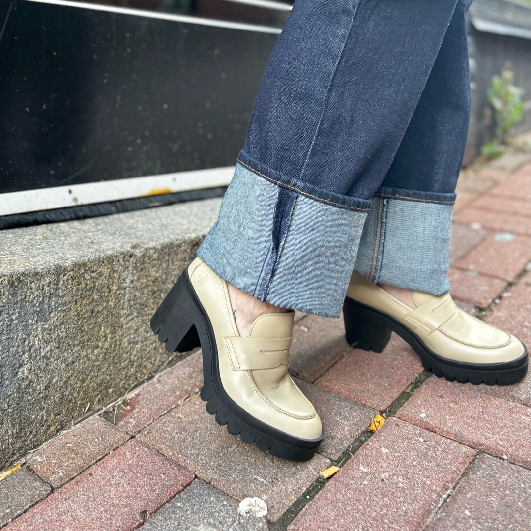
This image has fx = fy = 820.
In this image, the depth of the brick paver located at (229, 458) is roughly 0.866 m.
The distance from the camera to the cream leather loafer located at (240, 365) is 0.865 m.
